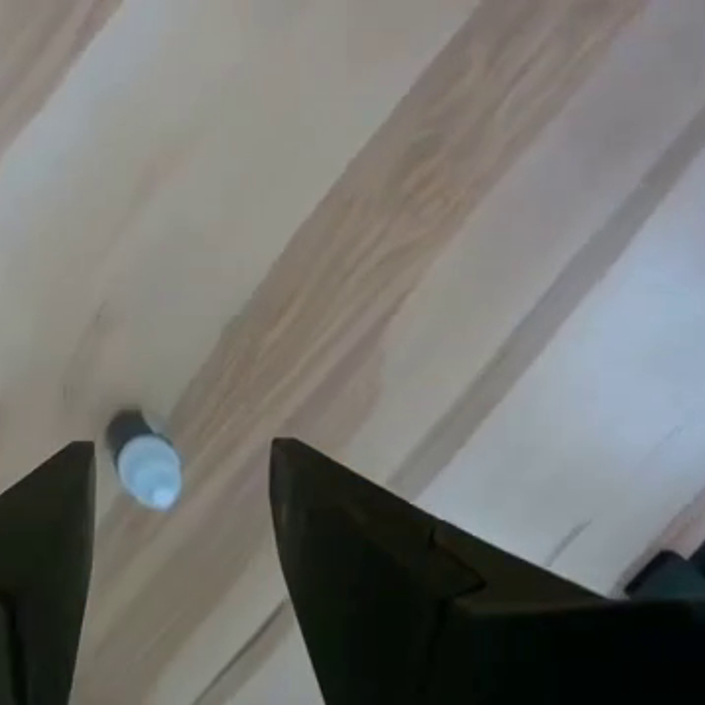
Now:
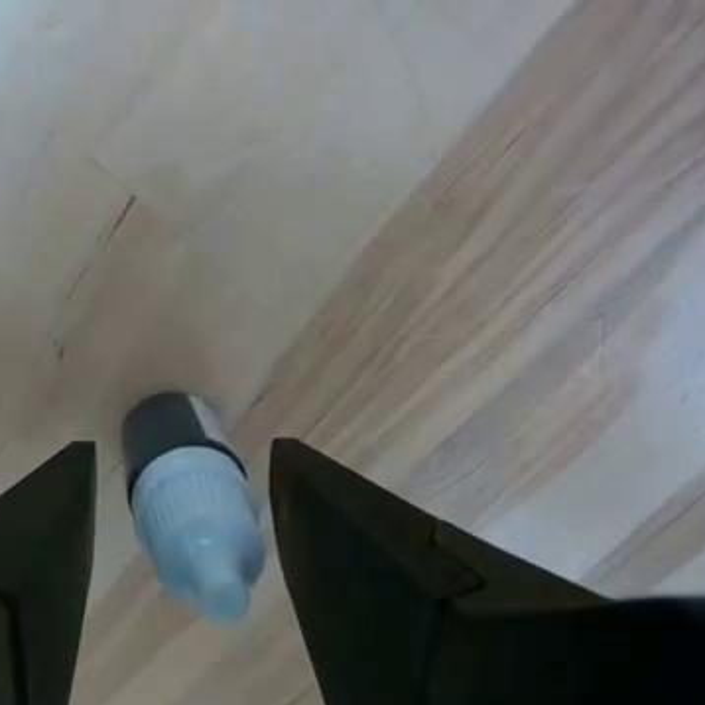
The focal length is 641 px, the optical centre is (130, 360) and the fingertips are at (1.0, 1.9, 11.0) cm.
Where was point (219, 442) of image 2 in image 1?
[158, 434]
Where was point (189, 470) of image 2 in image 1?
[144, 448]
